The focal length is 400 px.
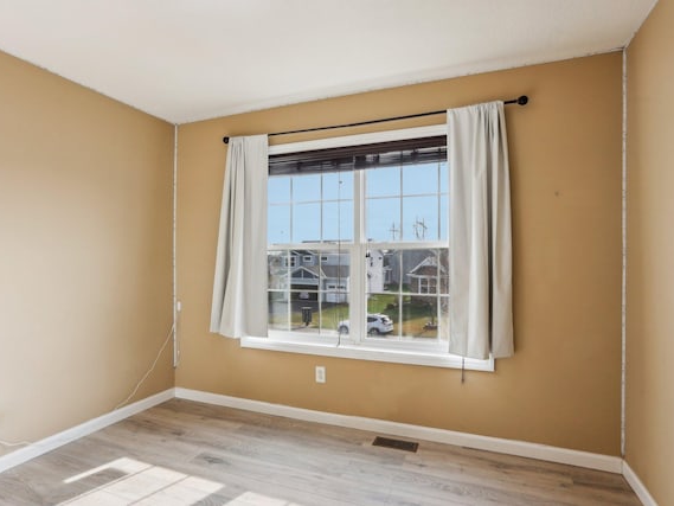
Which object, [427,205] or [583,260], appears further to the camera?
[427,205]

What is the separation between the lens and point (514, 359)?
261 centimetres

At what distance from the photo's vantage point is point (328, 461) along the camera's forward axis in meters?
2.52

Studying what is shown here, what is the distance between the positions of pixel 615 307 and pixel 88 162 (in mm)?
3642

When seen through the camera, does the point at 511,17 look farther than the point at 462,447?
No

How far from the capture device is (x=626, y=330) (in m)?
2.37

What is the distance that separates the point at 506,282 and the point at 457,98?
1280 mm

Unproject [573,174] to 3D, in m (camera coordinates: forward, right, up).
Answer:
(2.49, 1.45, 0.48)

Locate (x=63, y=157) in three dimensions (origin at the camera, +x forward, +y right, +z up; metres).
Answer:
(2.71, -1.89, 0.66)

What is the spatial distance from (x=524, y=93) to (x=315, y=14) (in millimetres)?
1433

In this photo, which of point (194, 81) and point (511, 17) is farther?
point (194, 81)

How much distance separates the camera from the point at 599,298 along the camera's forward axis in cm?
244

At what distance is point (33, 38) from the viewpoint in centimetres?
224

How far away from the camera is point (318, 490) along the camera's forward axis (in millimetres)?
2229

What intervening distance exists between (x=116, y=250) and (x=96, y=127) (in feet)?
3.09

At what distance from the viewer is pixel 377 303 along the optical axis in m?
3.05

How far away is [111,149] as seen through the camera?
3061 millimetres

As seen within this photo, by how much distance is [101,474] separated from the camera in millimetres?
2328

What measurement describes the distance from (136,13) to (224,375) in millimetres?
2698

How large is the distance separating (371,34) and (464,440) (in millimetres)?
2628

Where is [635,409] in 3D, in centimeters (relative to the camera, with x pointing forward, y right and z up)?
(225, 165, -87)
